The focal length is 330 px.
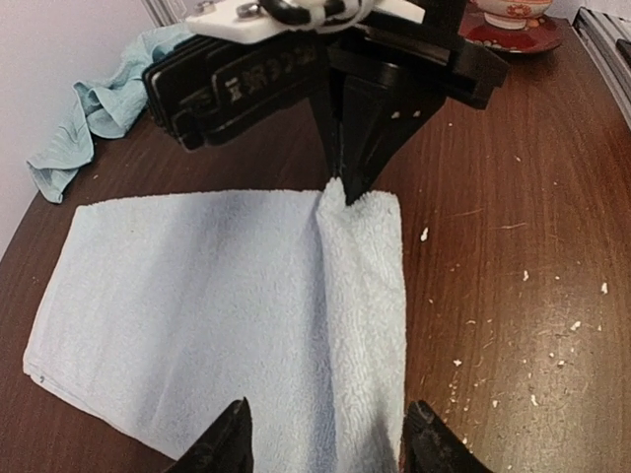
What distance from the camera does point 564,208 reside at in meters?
0.175

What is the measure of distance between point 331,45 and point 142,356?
211 millimetres

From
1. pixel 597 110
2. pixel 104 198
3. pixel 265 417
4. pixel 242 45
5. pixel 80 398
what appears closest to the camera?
pixel 242 45

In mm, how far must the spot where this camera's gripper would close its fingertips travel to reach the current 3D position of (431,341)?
86

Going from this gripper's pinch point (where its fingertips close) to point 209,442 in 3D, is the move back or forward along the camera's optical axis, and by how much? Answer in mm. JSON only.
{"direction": "back", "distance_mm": 27}

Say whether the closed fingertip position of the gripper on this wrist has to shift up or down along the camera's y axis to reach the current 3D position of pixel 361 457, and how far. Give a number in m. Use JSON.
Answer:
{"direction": "down", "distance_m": 0.038}

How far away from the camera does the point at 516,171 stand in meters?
0.197

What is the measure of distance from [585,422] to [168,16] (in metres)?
0.785

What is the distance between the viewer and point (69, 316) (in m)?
0.224

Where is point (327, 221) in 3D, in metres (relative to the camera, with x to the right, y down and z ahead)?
(0.002, -0.014, 0.180)

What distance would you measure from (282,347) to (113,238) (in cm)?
19.4

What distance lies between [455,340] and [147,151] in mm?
335

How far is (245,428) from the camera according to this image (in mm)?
87

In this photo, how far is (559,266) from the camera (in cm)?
15.9

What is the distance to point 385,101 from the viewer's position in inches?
4.84

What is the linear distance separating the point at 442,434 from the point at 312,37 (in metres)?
0.111

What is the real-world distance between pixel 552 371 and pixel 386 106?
5.98 inches

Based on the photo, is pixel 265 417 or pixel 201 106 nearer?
pixel 201 106

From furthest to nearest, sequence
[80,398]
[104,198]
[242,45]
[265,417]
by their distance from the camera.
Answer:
[104,198], [80,398], [265,417], [242,45]

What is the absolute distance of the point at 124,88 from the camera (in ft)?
1.189

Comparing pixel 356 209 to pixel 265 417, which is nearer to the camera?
pixel 265 417

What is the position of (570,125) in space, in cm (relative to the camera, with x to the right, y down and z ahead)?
(19.9, -9.8, 20.5)

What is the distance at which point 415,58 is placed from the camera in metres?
0.116

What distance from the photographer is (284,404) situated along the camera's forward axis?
15.9cm

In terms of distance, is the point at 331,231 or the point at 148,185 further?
the point at 148,185

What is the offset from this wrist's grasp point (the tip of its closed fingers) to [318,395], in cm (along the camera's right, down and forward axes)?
(-0.4, 2.2, 6.3)

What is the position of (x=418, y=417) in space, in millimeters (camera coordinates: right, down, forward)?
(26, 46, 80)
